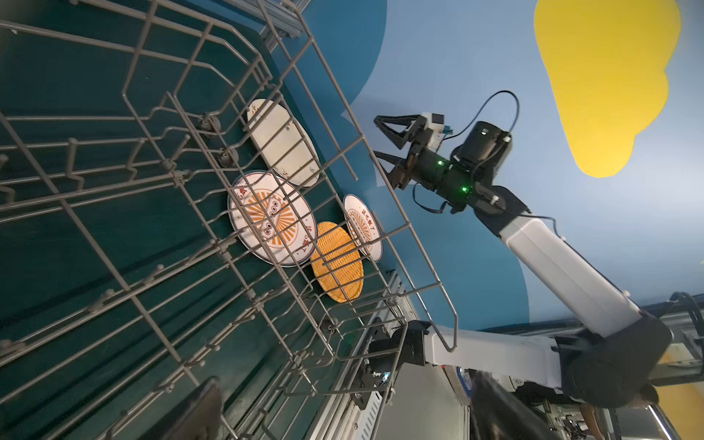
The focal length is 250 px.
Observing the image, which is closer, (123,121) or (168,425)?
(168,425)

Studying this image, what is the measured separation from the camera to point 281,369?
1.220 ft

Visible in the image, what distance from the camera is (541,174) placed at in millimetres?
565

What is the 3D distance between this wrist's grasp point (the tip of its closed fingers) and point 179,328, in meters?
0.27

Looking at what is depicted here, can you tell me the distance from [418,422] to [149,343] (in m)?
0.61

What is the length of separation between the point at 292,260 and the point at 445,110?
1.608ft

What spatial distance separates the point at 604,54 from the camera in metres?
0.46

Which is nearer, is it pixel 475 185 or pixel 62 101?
pixel 62 101

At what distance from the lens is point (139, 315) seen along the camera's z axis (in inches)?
10.21

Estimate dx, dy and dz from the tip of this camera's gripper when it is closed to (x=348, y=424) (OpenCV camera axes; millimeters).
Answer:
(4, 252, 353)

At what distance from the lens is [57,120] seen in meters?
0.25

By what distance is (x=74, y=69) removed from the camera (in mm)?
284

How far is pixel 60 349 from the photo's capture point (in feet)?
0.69

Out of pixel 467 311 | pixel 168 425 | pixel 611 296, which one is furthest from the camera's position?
pixel 467 311

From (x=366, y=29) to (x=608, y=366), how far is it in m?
0.74

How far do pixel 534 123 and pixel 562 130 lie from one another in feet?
0.18

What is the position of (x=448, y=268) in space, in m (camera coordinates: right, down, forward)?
(0.307, 0.066, 0.740)

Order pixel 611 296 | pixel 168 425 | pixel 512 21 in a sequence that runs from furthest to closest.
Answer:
pixel 512 21
pixel 611 296
pixel 168 425

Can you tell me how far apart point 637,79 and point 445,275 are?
20.97 inches

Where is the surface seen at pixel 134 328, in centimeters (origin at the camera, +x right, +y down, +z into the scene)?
(-21.8, 7.9, 25.3)

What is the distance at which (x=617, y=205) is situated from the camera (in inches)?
20.96

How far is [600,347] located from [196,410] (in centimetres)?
46.9

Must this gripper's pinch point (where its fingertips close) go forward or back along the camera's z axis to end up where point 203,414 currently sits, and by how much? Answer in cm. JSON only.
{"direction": "back", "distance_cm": 1.7}

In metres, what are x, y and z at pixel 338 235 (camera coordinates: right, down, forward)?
(-0.020, -0.020, 0.586)

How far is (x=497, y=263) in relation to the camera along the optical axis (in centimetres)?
68.1

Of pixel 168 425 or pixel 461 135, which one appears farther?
pixel 461 135

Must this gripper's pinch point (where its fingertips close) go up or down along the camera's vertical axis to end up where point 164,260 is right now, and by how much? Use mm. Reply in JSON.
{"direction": "up", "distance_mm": 34}
